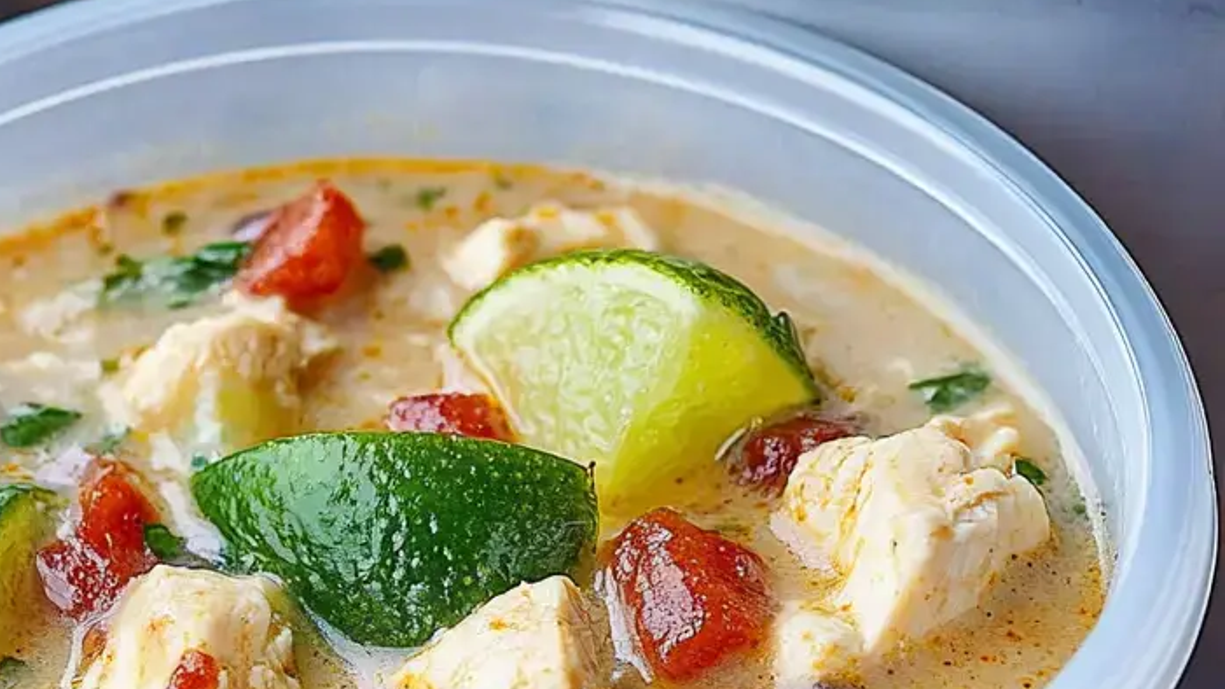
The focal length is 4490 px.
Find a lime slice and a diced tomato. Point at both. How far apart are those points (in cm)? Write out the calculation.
Lime slice: at (397, 523), depth ≈ 33.0 cm
Diced tomato: at (687, 595), depth ≈ 33.0 cm
Difference in the image plane ≈ 2.2 cm
Depth difference = 33.0 - 33.0 = 0.0 cm
Straight-line distance = √(difference in the image plane² + depth difference²) = √(2.2² + 0.0²) = 2.2 cm
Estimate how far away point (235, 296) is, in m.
0.365
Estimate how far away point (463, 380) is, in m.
0.358
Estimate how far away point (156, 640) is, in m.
0.324
